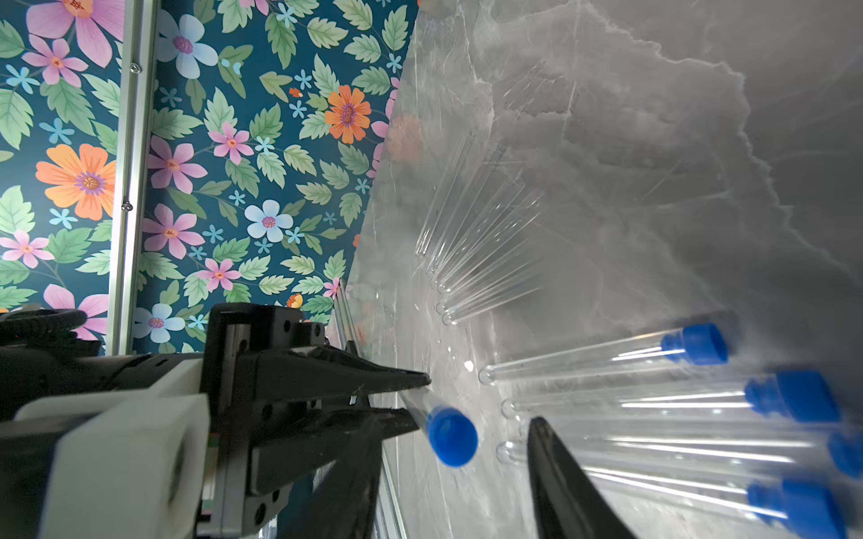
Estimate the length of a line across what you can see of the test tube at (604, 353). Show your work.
True span ≈ 12.9 cm
Edge pixels: (505, 362), (725, 343)
Span in the image = √((725 - 505)² + (362 - 343)²) = 221 px
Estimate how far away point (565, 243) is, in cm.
20.2
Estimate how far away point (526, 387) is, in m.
0.211
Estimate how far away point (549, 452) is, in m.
0.078
